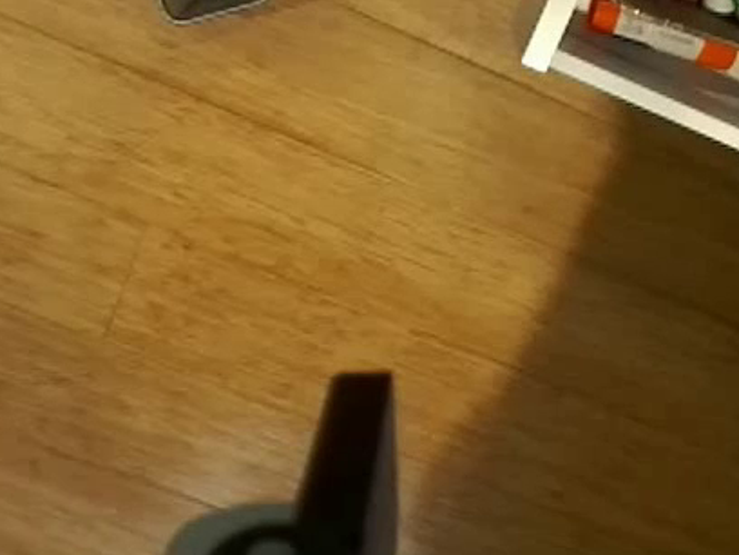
What's the z-distance of the spot at <129, 253> from the camera (m)? Round it.
About 1.4 metres

Give the depth of the spot at <480, 242> relative to the camera. Give it in m. Round it.
About 1.3 metres

I'm checking: the spot at <701, 33> further than 1.8 metres from the camera? Reply YES or NO.
NO

